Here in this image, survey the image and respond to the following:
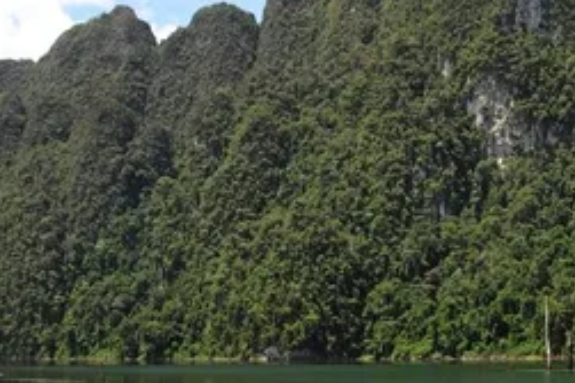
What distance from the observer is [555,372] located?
76.5 metres

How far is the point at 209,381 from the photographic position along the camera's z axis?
76.1 m

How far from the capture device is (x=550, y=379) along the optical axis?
66.5 m

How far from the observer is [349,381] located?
231ft

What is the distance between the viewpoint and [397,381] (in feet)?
225
